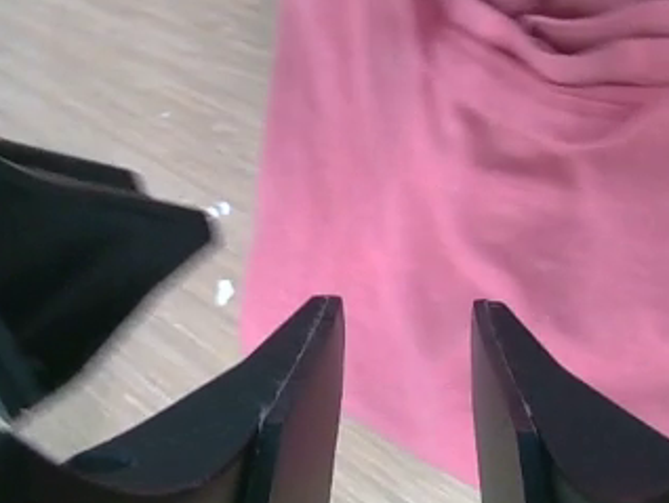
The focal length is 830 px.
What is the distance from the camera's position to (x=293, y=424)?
90mm

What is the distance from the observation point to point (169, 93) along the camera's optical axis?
43.5cm

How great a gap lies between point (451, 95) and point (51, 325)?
0.168m

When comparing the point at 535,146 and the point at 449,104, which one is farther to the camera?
the point at 449,104

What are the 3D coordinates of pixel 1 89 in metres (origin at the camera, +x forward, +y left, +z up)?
(0.540, 0.211, 0.103)

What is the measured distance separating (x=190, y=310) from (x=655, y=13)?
0.292 m

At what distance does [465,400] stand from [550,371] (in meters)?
0.223

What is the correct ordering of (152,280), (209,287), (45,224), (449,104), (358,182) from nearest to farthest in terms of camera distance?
1. (45,224)
2. (152,280)
3. (449,104)
4. (358,182)
5. (209,287)

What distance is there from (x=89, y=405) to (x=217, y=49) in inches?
10.23

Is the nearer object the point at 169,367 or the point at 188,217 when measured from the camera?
the point at 188,217

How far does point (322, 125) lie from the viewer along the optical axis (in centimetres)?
37.0

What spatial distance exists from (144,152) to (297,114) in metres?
0.119

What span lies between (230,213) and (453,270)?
14.4cm

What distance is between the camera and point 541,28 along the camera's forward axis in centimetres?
27.9

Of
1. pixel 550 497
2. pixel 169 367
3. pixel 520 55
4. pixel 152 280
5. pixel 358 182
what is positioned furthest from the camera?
pixel 169 367

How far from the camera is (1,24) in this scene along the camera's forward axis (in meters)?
0.526

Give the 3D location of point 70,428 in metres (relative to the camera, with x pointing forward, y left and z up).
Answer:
(0.567, 0.173, -0.116)

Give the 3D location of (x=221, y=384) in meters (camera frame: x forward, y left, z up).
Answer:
(0.101, 0.013, -0.016)

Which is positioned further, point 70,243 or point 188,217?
point 188,217

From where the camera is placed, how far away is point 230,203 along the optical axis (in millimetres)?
421

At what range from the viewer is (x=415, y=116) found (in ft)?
1.088

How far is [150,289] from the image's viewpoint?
0.847ft

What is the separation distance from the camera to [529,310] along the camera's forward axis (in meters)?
0.295
